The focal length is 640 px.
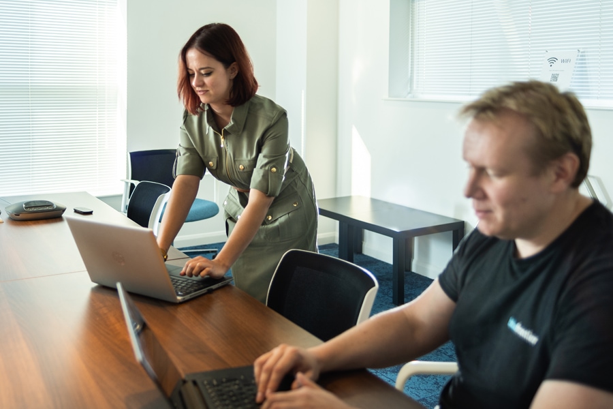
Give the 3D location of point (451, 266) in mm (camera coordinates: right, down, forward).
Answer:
(326, 140, 1432)

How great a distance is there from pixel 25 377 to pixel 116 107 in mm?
3997

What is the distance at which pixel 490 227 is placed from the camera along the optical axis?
3.76ft

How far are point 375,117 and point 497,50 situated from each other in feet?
3.81

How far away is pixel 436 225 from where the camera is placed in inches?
164

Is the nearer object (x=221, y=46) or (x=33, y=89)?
(x=221, y=46)

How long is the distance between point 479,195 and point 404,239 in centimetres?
294

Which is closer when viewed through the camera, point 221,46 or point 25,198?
point 221,46

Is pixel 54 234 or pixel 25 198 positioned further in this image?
pixel 25 198

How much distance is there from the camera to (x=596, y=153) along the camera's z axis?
351 centimetres

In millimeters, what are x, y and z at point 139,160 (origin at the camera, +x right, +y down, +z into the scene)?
(-1195, -315, 4566)

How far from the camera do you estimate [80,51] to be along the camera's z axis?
192 inches

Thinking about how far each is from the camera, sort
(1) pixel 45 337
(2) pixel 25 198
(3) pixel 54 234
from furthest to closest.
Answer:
(2) pixel 25 198
(3) pixel 54 234
(1) pixel 45 337

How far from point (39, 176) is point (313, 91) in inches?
89.1

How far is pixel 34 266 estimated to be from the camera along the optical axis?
7.27 feet

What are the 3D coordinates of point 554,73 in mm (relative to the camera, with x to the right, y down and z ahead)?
(1429, -753, 3672)

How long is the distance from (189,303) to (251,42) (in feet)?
12.9

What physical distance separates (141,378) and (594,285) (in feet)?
3.08

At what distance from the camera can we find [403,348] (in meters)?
1.44

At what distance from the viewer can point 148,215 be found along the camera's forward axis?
3.30 m

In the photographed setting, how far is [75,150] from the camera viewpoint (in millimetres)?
4992

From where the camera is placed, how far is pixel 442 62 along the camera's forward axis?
4.54 m

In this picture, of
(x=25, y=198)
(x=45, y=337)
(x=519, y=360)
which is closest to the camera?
(x=519, y=360)
